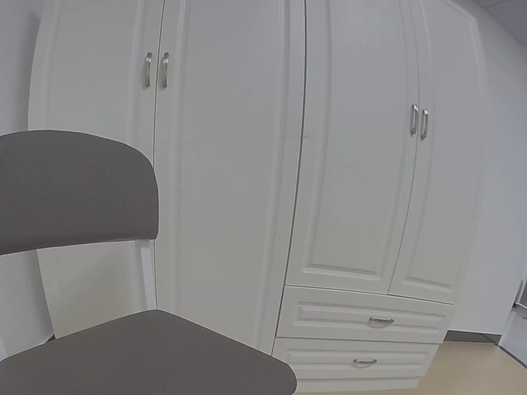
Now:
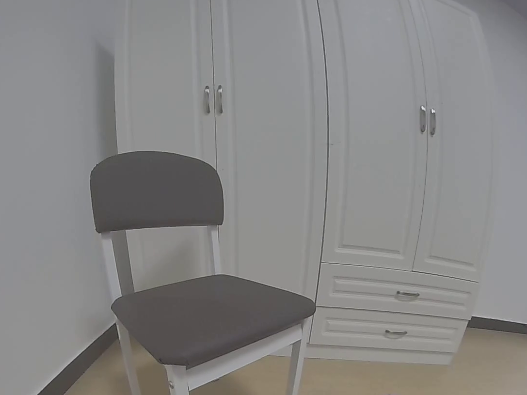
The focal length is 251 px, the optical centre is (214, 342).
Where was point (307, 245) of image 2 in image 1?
[268, 264]
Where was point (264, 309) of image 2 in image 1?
out of view
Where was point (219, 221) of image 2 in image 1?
[152, 234]
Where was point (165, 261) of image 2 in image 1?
[86, 282]
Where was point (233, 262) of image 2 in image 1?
[174, 287]
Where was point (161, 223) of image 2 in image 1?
[61, 241]
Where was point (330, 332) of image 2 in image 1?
[292, 364]
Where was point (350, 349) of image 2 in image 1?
[313, 381]
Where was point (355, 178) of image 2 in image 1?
[332, 183]
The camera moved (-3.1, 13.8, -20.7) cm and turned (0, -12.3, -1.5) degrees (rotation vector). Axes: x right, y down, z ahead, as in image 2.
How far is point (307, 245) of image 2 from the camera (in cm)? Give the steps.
In image 1: (268, 264)
Lens distortion: too large to triangulate
Depth ≈ 88.5 cm
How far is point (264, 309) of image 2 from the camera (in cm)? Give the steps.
In image 1: out of view, so can't triangulate
Depth ≈ 50.3 cm
